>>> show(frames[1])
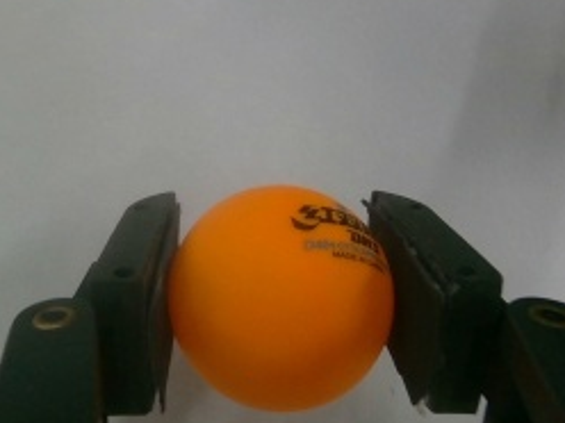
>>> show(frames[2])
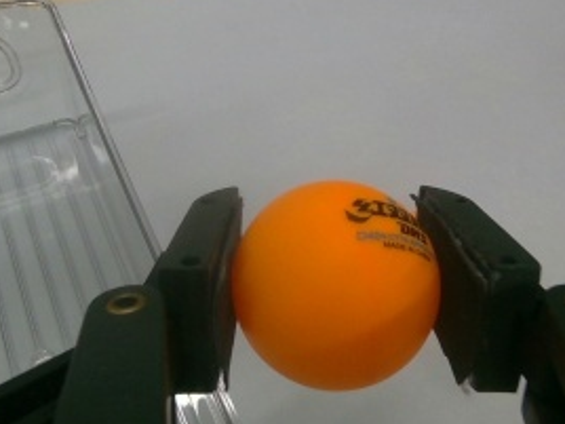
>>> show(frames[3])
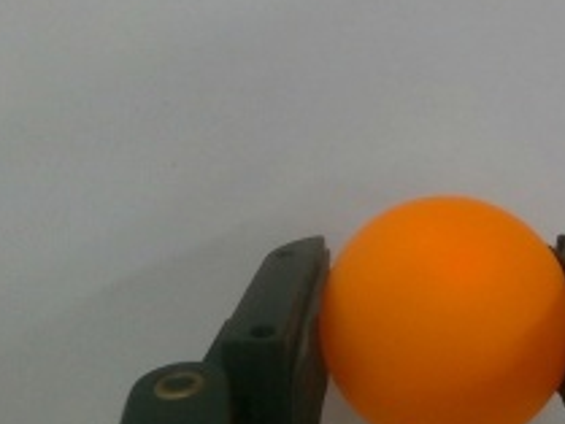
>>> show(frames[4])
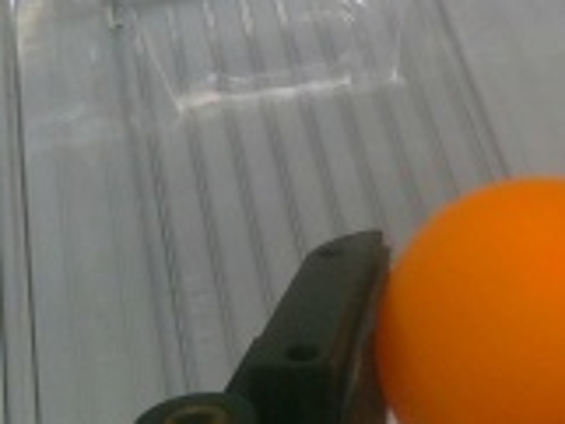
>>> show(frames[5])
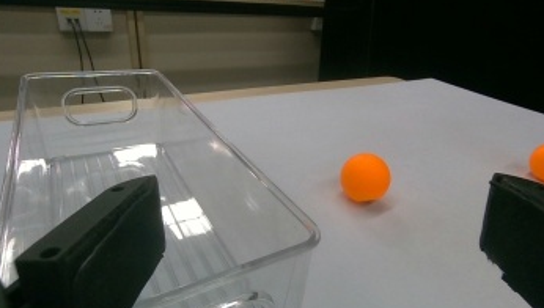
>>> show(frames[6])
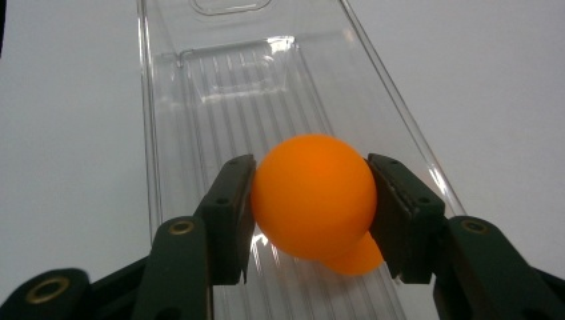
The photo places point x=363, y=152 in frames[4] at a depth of 8 inches.
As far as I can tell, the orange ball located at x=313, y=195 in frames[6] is 3 inches from the camera.
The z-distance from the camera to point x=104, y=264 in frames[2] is 8 inches.
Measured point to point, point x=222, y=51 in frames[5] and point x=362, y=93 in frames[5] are 47 inches apart.
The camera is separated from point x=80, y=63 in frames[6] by 8 inches.
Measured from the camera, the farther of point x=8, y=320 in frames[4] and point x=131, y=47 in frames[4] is point x=131, y=47 in frames[4].
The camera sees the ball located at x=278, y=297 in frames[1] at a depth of 3 inches.
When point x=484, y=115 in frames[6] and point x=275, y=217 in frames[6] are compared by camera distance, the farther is point x=484, y=115 in frames[6].
